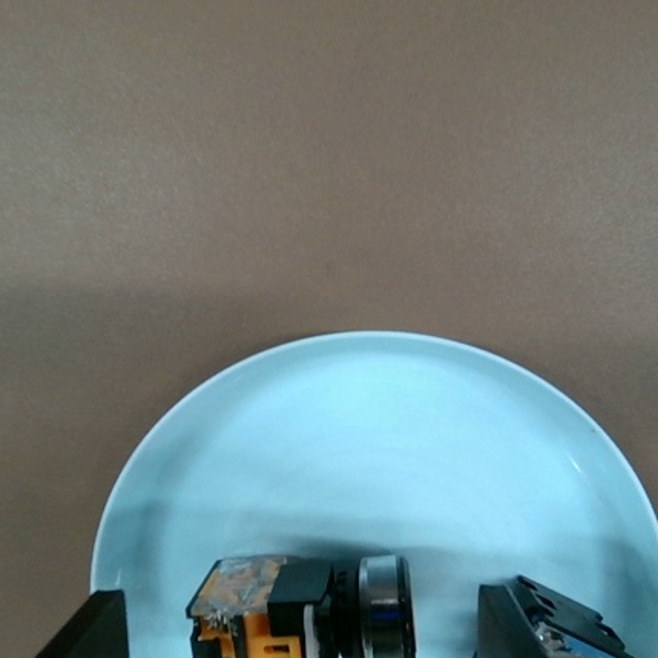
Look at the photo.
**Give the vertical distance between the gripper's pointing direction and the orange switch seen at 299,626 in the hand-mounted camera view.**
1.1 cm down.

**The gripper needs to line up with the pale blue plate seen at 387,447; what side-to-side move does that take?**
2.5 cm to the right.

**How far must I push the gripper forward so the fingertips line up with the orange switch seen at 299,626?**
0.6 cm.

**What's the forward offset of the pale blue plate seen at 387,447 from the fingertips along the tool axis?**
3.7 cm.

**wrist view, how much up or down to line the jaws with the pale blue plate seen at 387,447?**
3.5 cm up.

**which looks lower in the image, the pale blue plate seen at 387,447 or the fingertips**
The fingertips.

